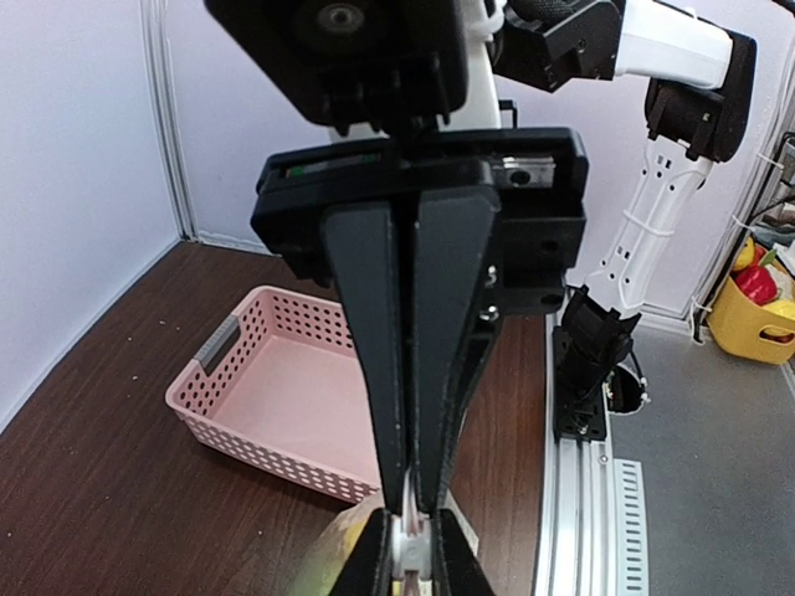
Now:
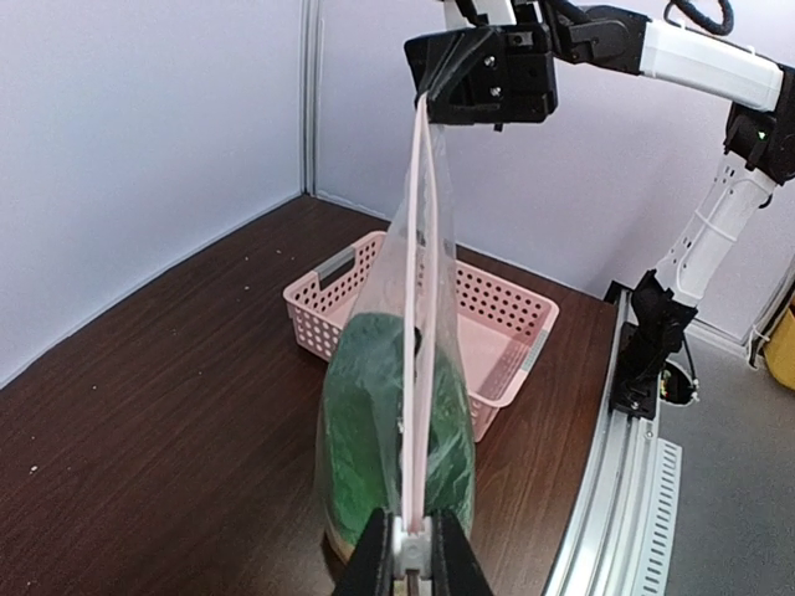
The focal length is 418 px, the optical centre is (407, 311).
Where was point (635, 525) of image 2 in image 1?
[606, 565]
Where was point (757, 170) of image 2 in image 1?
[701, 159]
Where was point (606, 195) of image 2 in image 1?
hidden
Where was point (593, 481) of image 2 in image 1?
[552, 530]
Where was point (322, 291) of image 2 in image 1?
[209, 377]
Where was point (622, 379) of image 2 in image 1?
[565, 401]
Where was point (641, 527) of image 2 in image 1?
[612, 565]
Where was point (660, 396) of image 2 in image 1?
[608, 408]
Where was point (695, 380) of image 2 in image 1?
[642, 378]
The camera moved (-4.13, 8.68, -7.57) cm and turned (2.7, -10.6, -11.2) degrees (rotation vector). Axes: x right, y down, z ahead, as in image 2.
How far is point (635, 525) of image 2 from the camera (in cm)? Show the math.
Match in image 1: (606, 565)
Lens distortion: too large to triangulate
Depth ≈ 36.7 cm
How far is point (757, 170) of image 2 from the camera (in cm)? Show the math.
Match in image 1: (701, 159)
Lens distortion: too large to triangulate
Depth ≈ 32.5 cm
